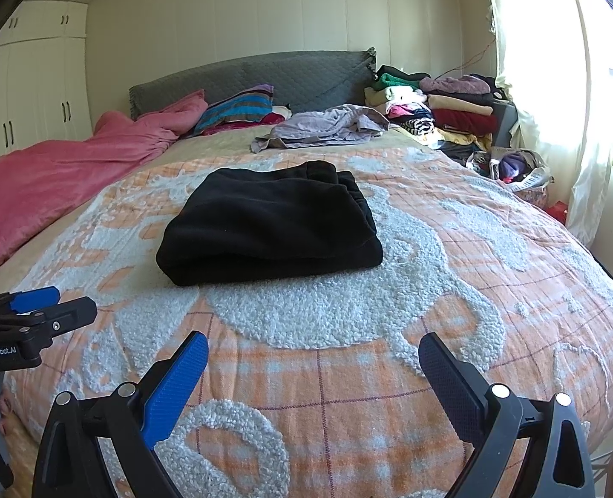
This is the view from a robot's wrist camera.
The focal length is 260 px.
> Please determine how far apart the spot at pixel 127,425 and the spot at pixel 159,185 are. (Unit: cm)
64.3
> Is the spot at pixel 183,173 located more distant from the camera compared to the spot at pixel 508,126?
nope
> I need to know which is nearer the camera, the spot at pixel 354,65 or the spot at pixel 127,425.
spot at pixel 127,425
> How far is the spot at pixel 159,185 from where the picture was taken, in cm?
56.5
